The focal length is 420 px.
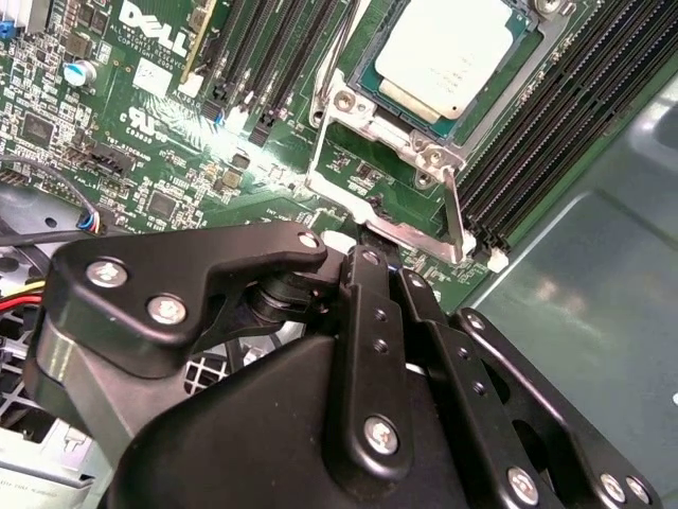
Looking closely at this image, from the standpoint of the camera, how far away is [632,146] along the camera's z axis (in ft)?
0.586

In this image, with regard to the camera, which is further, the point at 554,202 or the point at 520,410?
the point at 554,202

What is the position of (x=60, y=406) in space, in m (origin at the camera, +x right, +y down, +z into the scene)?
(-0.051, 0.029, 0.076)

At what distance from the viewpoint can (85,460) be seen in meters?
0.168

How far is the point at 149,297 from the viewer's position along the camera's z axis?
0.235ft

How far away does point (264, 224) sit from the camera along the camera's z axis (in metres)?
0.114

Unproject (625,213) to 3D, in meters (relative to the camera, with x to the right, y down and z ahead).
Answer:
(0.116, -0.015, 0.168)

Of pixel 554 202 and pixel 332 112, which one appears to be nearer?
pixel 332 112

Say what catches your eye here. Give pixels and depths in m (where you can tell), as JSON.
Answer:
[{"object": "chip", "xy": [450, 54], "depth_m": 0.160}, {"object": "socket", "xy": [360, 76], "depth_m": 0.166}, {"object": "cover", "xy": [418, 239]}]

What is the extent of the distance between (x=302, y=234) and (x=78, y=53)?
0.400 feet

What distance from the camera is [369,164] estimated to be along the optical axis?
0.626ft

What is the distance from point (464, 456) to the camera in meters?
0.074

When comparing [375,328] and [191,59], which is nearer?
[375,328]

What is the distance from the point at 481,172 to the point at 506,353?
0.102 metres

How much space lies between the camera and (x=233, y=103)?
6.43 inches

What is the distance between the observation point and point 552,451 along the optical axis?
95 millimetres

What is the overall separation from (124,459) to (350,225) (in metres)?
0.121

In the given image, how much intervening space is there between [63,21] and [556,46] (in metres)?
0.193
